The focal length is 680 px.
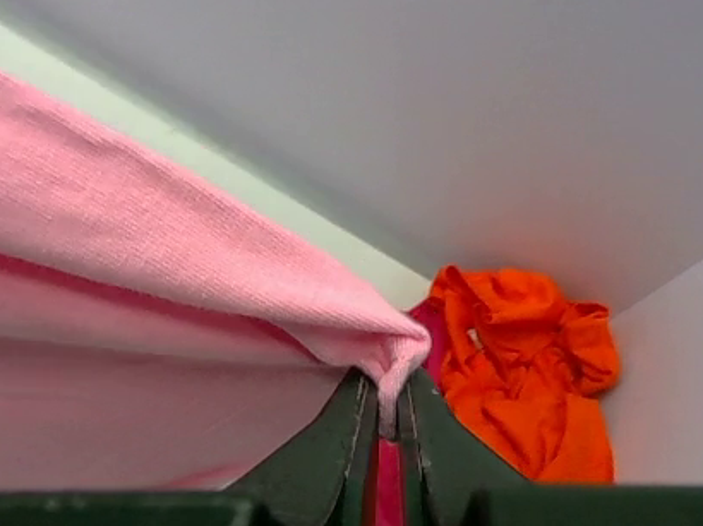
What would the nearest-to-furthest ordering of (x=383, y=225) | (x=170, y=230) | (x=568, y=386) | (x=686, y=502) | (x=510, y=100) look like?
(x=686, y=502) → (x=170, y=230) → (x=510, y=100) → (x=568, y=386) → (x=383, y=225)

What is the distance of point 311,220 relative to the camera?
2.613 feet

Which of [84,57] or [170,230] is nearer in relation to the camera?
[170,230]

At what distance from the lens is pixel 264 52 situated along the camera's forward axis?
69.9 centimetres

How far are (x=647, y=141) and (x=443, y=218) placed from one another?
23.9 centimetres

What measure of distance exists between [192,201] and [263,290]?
0.079 feet

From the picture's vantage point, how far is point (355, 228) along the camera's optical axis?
812 mm

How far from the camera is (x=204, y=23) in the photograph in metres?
0.699

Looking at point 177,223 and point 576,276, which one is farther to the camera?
point 576,276

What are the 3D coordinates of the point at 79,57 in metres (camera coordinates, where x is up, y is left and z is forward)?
(0.230, 0.303, 0.774)

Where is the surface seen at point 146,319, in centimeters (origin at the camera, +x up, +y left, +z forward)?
(-1.3, 4.6, 15.4)

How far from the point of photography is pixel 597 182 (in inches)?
26.78

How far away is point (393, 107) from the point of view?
2.284 feet

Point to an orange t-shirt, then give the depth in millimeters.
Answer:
(530, 364), 753 millimeters

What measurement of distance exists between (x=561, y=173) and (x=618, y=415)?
0.867 ft

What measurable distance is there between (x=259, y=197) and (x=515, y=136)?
0.293 meters

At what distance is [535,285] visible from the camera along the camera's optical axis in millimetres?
766

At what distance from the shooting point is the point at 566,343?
2.483 feet
